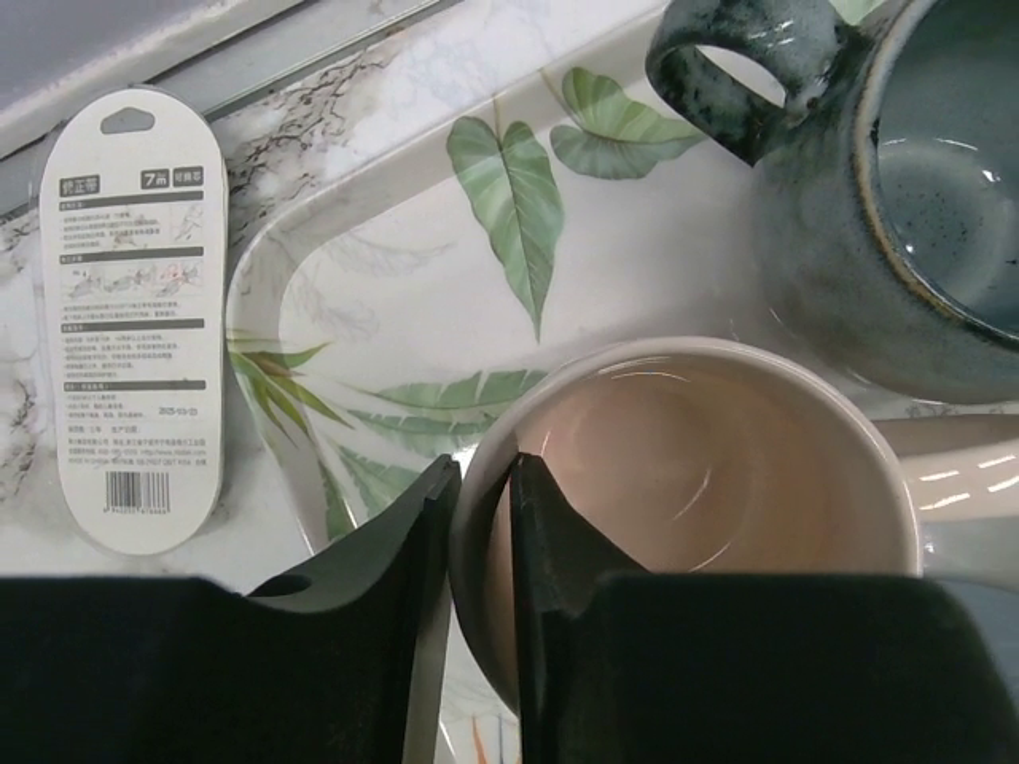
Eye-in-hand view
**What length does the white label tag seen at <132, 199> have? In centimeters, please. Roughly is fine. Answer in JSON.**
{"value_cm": 17}

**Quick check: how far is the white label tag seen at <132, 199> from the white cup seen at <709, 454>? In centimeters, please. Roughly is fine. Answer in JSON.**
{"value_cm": 22}

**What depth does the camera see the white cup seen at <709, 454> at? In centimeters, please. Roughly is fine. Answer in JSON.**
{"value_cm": 18}

